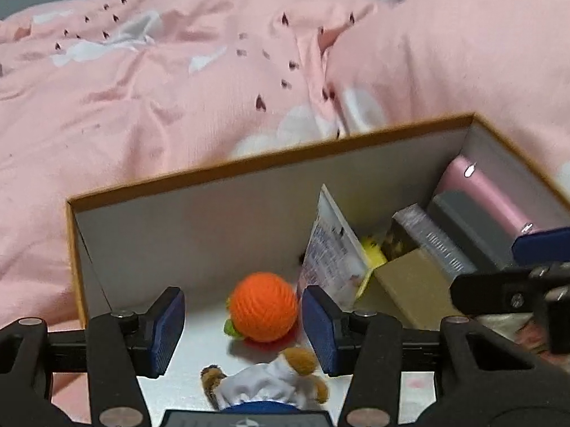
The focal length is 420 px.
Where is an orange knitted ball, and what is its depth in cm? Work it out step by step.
Location: (264, 301)
Opposite edges: (234, 288), (292, 326)
Size in pixels = √((292 - 234)² + (326 - 288)²) = 69 px
Real size ≈ 4.2 cm
Distance from the camera = focal length × real size / size in pixels = 420 × 4.2 / 69 = 25.6 cm
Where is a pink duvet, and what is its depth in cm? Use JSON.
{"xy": [210, 65], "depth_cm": 37.8}
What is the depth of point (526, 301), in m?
0.114
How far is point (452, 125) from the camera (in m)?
0.274
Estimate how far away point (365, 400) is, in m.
0.066
